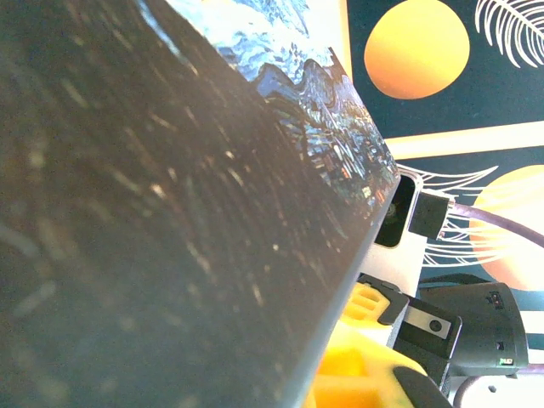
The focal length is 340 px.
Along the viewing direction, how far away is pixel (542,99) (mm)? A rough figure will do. 573 mm
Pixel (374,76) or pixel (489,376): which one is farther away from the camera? pixel (374,76)
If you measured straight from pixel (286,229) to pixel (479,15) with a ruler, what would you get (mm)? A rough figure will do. 713 mm
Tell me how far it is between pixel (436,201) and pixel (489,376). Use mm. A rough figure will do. 162 mm
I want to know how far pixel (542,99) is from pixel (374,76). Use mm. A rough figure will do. 285 mm
